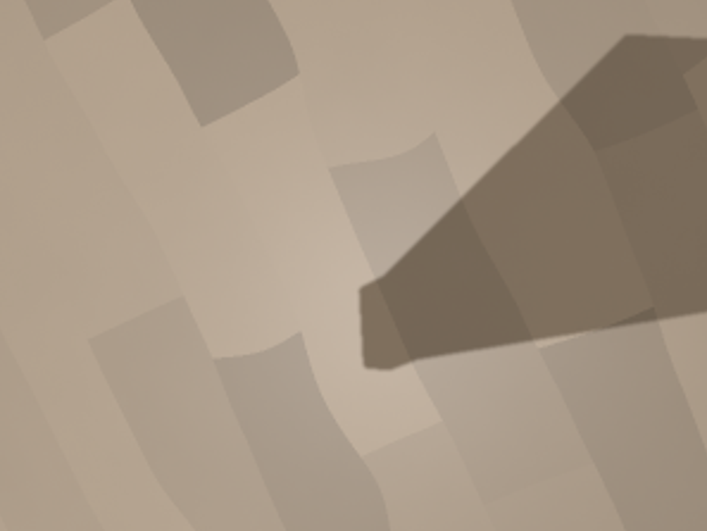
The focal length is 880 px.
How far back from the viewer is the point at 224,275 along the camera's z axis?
0.26 metres

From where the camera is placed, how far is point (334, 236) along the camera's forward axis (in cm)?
25.3

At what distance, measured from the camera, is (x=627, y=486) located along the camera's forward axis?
240 millimetres

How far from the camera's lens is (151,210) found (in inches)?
10.54

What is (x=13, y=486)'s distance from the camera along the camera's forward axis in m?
0.30

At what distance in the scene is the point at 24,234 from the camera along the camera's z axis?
281 mm

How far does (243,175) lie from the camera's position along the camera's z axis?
0.846 ft

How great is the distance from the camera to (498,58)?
23.3 cm

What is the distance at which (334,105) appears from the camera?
0.811 ft
